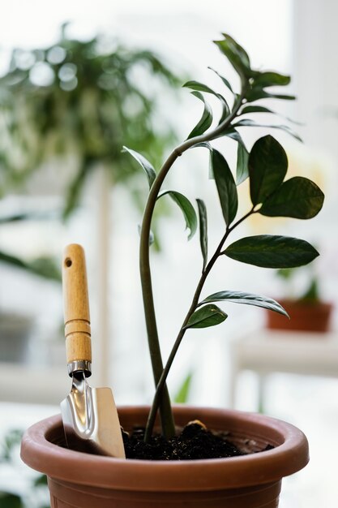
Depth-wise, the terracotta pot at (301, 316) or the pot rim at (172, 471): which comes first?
the pot rim

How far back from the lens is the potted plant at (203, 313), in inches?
40.0 inches

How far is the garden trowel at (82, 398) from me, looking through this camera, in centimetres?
101.8 centimetres

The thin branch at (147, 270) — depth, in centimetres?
105.0 centimetres

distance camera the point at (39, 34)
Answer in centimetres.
397.4 centimetres

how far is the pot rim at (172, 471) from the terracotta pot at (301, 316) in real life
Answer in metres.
1.922 metres

